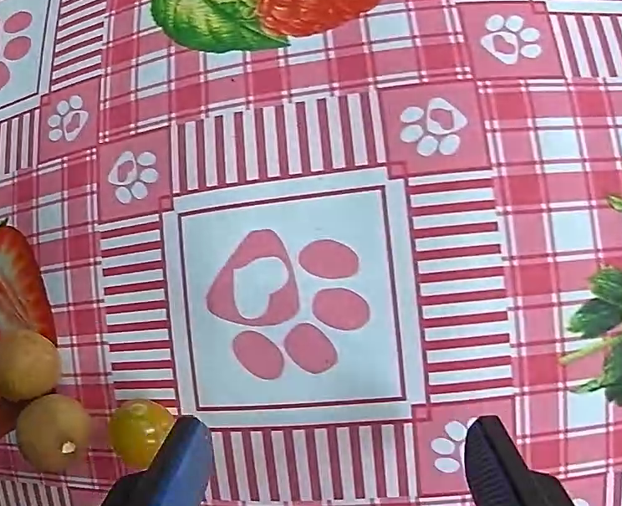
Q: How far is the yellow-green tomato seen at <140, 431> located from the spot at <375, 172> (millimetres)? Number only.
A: 102
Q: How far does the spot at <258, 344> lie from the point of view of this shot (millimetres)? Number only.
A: 150
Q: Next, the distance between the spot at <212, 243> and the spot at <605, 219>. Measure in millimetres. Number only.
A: 118
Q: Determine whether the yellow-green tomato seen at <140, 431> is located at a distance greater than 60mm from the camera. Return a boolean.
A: true
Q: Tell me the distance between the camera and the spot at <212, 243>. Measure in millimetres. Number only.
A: 156
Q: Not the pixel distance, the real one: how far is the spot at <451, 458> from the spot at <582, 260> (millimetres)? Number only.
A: 69
